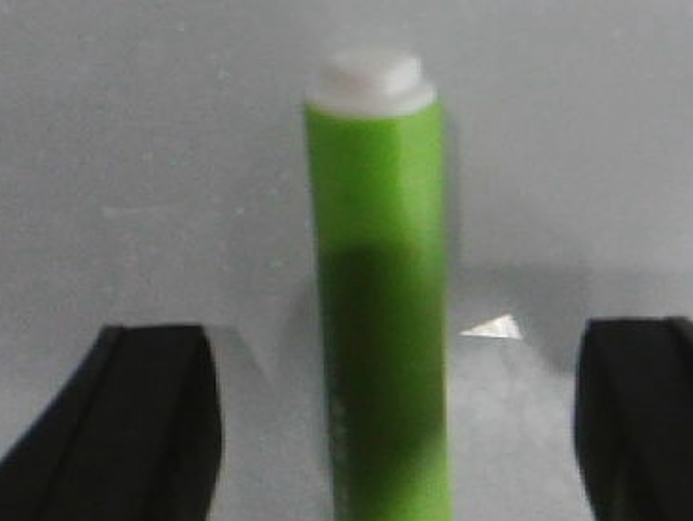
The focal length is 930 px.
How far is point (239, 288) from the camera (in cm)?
12.0
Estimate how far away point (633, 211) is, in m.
0.120
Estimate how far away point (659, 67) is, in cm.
11.4
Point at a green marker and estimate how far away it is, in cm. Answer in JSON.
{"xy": [373, 118], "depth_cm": 9.9}
